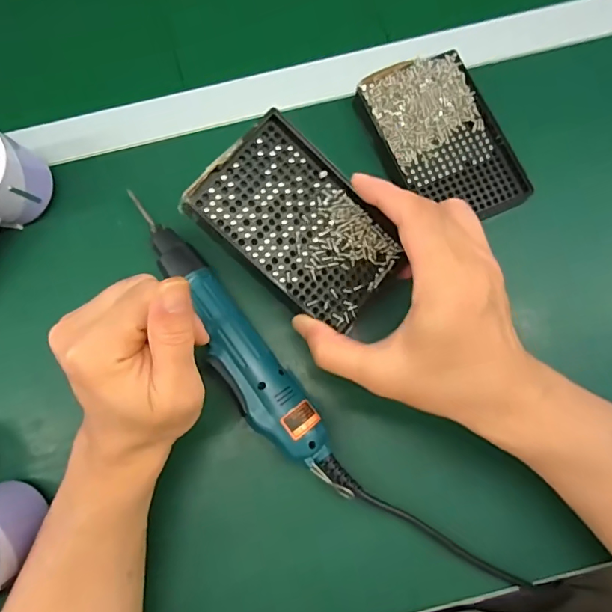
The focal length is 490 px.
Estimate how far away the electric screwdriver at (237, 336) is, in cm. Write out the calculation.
Edges: (131, 192), (316, 475)
Real size across the line of sight: about 24.9 cm
Size in pixels = sqrt((316 - 131)^2 + (475 - 192)^2) = 338 px
Distance from the camera = focal length * real size / size in pixels = 490 * 24.9 / 338 = 36.1 cm
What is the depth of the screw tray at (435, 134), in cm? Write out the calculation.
Edges: (397, 63), (485, 219)
Real size across the line of sight: about 14.1 cm
Size in pixels = sqrt((485 - 397)^2 + (219 - 63)^2) = 179 px
Distance from the camera = focal length * real size / size in pixels = 490 * 14.1 / 179 = 38.6 cm
